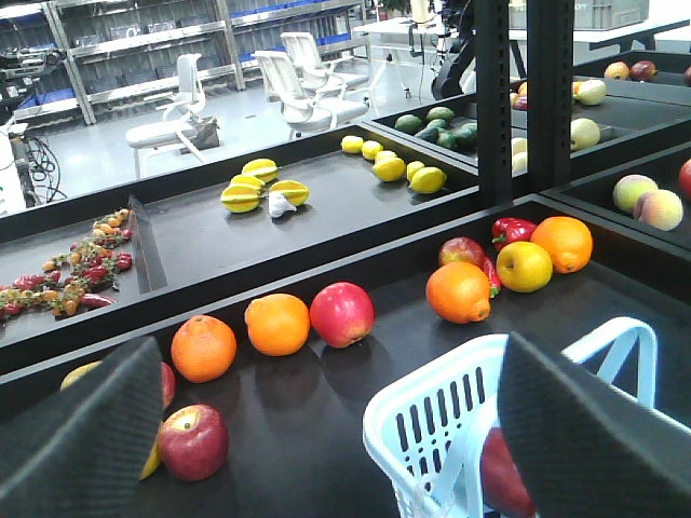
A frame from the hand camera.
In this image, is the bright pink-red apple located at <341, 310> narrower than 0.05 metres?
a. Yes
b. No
b.
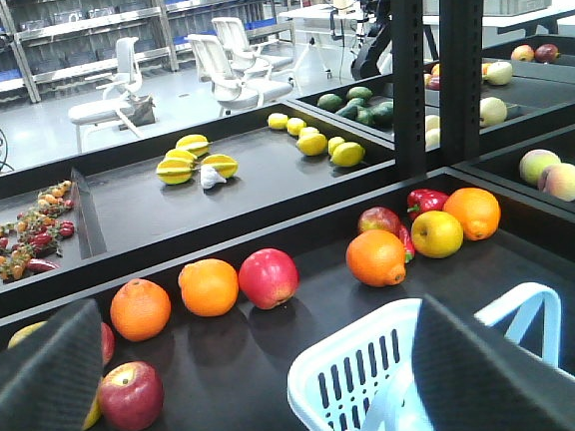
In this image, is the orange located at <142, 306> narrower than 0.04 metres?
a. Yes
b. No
b.
